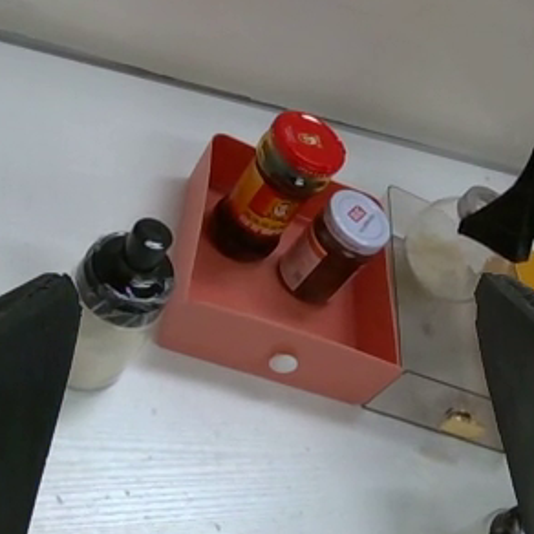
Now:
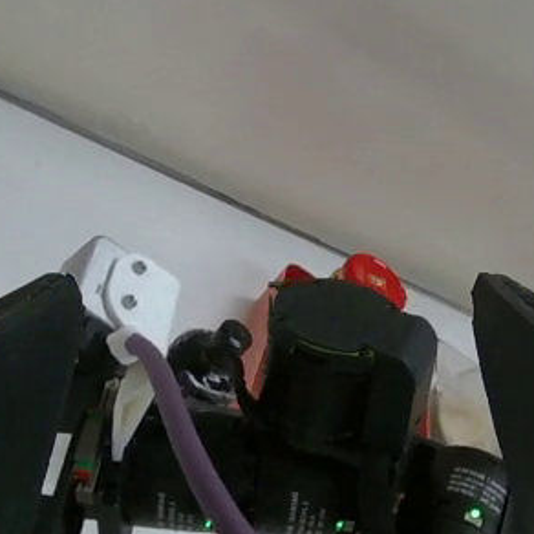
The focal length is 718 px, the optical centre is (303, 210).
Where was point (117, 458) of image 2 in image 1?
out of view
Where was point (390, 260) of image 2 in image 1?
[329, 112]
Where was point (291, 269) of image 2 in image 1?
[219, 140]
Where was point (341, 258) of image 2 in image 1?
[272, 116]
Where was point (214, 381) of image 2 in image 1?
[142, 287]
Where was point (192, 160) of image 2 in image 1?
[88, 33]
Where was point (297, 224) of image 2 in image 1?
[220, 84]
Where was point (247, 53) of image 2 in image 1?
out of view
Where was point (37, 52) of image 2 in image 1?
out of view
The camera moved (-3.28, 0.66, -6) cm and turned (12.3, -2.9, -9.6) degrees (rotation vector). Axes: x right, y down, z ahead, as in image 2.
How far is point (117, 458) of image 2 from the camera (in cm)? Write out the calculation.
In image 1: out of view, so can't triangulate
Estimated depth ≈ 28.7 cm
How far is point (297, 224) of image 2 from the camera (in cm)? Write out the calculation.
In image 1: (220, 84)
Lens distortion: small
Without the rotation = (220, 84) rotated by (-12.3, 2.9, 9.6) degrees = (267, 230)
Parallax in x = 267 − 297 = -30 px
Pixels from centre = 267 − 303 = -36 px
Depth = (focal length × move right − pixels from centre × move ahead) / parallax = (718 × (-3.28) − (-36) × (-6)) / (-30) = (-2355.04 − 216) / (-30) = -2571.04 / (-30) = 85.7 cm
